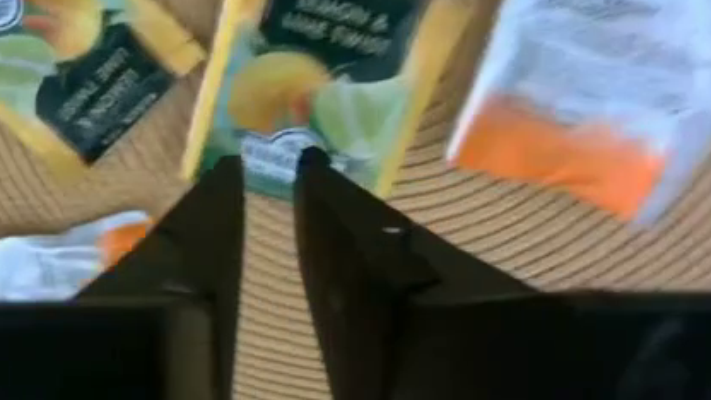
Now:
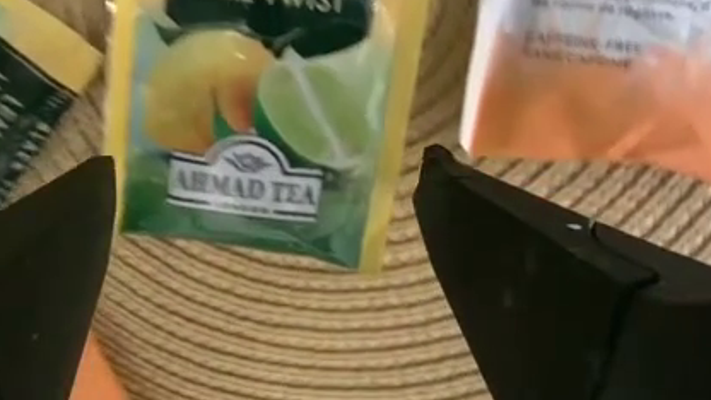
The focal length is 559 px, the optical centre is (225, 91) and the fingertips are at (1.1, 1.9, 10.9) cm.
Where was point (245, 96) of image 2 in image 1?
[305, 101]
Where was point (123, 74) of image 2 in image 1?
[218, 70]
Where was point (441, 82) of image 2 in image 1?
[441, 113]
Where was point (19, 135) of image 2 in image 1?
[134, 99]
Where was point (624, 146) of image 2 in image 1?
[554, 177]
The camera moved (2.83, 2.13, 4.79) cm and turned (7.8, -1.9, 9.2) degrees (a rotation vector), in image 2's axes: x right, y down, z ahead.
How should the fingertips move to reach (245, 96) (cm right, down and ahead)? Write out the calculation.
Match in image 1: (305, 101)
Lens distortion: small
Corrected for the turn = (305, 101) rotated by (-7.8, 1.9, -9.2) degrees = (332, 163)
Disparity in x = 332 - 245 = 87 px
Pixels from centre = 332 - 225 = 107 px
Depth = (focal length × move right - pixels from centre × move ahead) / disparity = (559 × 2.83 - 107 × 4.79) / 87 = (1581.97 - 512.53) / 87 = 1069.44 / 87 = 12.3 cm
Right of the camera = (x - centre x) × depth / focal length = (245 - 225) × 12.3 / 559 = 0.4 cm
Down from the camera = (y - centre y) × depth / focal length = (96 - 91) × 12.3 / 559 = 0.1 cm
Offset = (right, down, depth) - fingertips = (0.4, 0.1, 12.3) - (1.1, 1.9, 10.9) = (-0.7, -1.8, 1.4) cm
If I closed now, would that point be between the fingertips? no
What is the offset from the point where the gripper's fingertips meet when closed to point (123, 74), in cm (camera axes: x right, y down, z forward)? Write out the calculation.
Match in image 1: (218, 70)
Lens distortion: small
Corrected for the turn = (218, 70) rotated by (-7.8, 1.9, -9.2) degrees = (239, 146)
Disparity in x = 239 - 123 = 116 px
Pixels from centre = 239 - 225 = 14 px
Depth = (focal length × move right - pixels from centre × move ahead) / disparity = (559 × 2.83 - 14 × 4.79) / 116 = (1581.97 - 67.06) / 116 = 1514.91 / 116 = 13.1 cm
Right of the camera = (x - centre x) × depth / focal length = (123 - 225) × 13.1 / 559 = -2.4 cm
Down from the camera = (y - centre y) × depth / focal length = (74 - 91) × 13.1 / 559 = -0.4 cm
Offset = (right, down, depth) - fingertips = (-2.4, -0.4, 13.1) - (1.1, 1.9, 10.9) = (-3.5, -2.3, 2.2) cm
If I closed now, would that point be between the fingertips? no
